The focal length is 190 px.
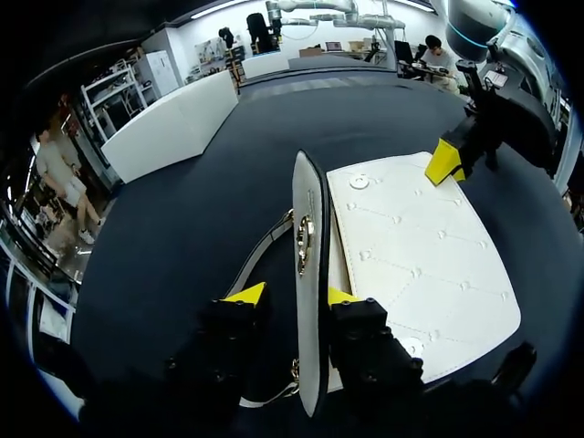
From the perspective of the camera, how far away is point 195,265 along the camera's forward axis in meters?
0.206

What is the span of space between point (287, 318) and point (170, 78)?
5.079 m

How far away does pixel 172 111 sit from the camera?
293mm

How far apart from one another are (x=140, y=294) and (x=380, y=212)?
299mm

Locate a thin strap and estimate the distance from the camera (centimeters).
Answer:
(258, 250), 20.4 centimeters

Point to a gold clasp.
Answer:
[305, 241]

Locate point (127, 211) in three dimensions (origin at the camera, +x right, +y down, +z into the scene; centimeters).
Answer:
(-37.2, -1.4, 32.0)

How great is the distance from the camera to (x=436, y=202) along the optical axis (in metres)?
0.136

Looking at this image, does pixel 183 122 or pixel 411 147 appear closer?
pixel 411 147

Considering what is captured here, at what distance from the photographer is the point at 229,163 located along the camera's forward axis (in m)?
0.333

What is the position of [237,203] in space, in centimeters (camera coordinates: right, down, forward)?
(-7.5, -2.0, 26.0)

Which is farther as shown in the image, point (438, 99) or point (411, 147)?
point (438, 99)

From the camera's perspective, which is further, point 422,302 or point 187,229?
point 187,229

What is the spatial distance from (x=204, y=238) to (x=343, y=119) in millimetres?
369

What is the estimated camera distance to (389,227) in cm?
13.6

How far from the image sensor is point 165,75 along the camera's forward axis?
8.897 feet

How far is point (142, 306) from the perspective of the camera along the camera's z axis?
175mm

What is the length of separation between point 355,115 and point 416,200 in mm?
336

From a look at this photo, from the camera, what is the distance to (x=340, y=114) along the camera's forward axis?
0.400 meters
